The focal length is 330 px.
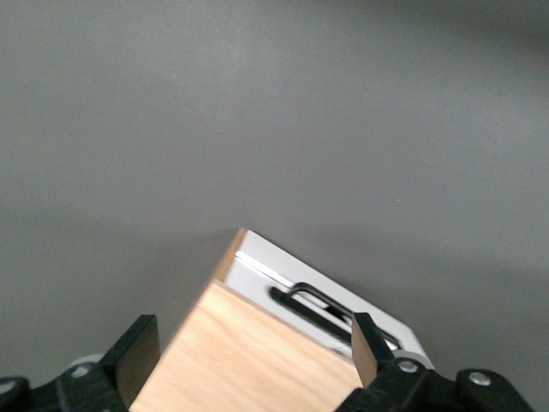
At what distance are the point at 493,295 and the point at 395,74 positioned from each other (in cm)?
40.1

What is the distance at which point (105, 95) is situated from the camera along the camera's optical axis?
508 mm

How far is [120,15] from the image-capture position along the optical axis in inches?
18.95

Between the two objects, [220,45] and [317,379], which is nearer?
[317,379]

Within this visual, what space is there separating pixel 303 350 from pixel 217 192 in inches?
11.11

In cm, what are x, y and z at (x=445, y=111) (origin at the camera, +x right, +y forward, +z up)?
(25.2, 49.4, 14.7)

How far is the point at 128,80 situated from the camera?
50.2cm

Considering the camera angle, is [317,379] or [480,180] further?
[480,180]

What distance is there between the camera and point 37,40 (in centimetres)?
49.4

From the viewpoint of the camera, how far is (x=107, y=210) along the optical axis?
0.551 metres

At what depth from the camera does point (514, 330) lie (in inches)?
22.39

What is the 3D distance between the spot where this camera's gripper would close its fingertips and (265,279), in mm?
265

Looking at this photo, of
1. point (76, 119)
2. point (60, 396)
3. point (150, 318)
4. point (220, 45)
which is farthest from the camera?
point (76, 119)

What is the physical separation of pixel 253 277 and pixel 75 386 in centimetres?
31.5

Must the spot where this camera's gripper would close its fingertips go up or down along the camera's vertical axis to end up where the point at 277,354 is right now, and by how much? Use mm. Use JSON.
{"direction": "down", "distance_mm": 95}

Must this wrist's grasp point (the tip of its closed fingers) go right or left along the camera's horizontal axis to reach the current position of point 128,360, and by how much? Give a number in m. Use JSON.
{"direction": "left", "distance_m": 0.044}

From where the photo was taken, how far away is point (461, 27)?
1.531 ft

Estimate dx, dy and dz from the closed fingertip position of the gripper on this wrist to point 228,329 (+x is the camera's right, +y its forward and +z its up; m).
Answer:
(-0.041, 0.190, -0.065)

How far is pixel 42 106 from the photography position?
51.6 centimetres

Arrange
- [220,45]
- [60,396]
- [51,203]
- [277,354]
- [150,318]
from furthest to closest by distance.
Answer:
[51,203] > [220,45] > [277,354] > [150,318] > [60,396]

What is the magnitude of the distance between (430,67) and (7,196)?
70.5 centimetres

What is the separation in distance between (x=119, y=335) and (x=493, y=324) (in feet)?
2.179

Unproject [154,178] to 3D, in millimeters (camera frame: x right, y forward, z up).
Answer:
(-197, 535, 51)

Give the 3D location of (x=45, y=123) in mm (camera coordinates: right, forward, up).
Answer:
(-366, 522, 137)

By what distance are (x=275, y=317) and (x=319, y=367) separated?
75mm

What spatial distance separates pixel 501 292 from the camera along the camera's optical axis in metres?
0.555

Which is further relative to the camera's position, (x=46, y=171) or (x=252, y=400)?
(x=46, y=171)
